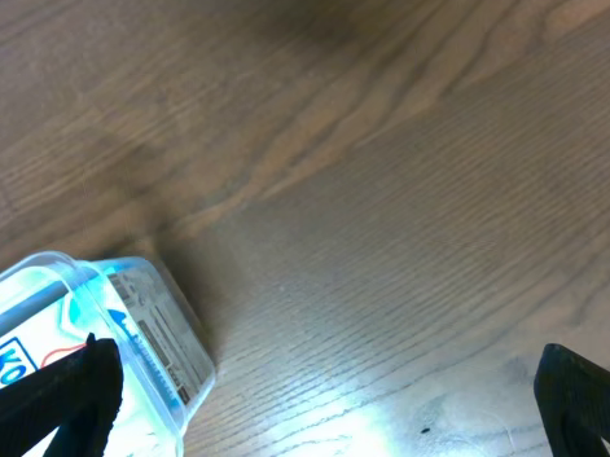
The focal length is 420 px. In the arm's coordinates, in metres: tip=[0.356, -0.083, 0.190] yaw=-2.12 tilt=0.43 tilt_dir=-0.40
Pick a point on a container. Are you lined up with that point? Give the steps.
Container: at (56, 299)
Spot straight below the gripper: (348, 272)
Offset right in the picture ~ -0.197 m
Offset up in the picture ~ -0.019 m
Picture right, in the arm's axes = (cos(yaw), sin(yaw)) = (cos(-2.12), sin(-2.12)) = (-0.522, -0.853)
Picture up, in the arm's axes = (-sin(yaw), cos(yaw)) = (0.853, -0.522)
Move = offset right * picture right + offset up * picture up = -0.197 * (-0.522, -0.853) + (-0.019) * (0.853, -0.522) = (0.087, 0.178) m
Goal = tip + move = (0.356, -0.083) + (0.087, 0.178) = (0.443, 0.095) m
Length of the move = sqrt(0.087**2 + 0.178**2) = 0.198 m
Lined up (within 0.02 m)? 0.198 >= 0.02, so no
